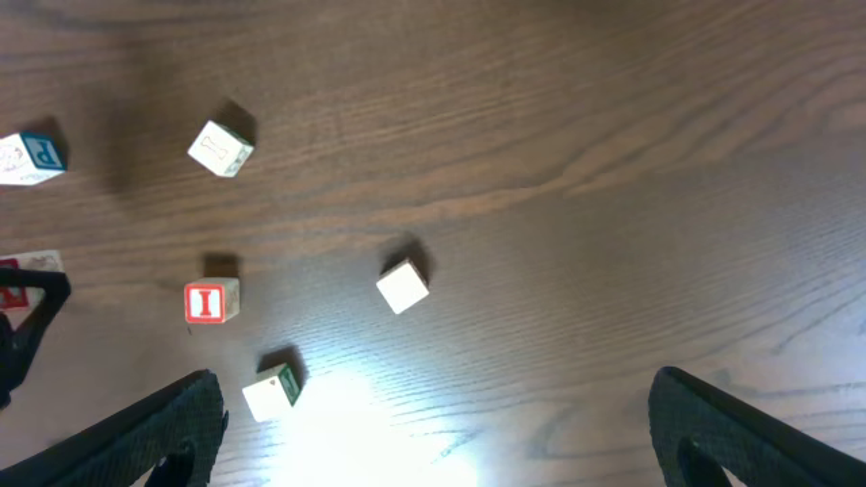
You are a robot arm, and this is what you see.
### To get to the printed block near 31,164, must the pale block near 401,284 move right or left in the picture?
left

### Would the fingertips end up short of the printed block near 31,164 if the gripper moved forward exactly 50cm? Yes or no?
no

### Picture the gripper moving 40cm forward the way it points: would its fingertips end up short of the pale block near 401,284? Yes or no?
no

